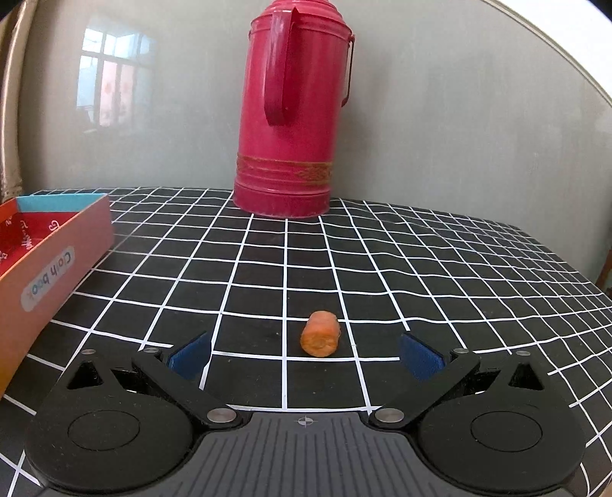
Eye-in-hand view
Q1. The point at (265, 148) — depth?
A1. 0.338m

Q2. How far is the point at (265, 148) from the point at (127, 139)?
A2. 0.311m

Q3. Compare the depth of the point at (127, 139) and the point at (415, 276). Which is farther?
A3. The point at (127, 139)

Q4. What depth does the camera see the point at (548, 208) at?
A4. 0.552m

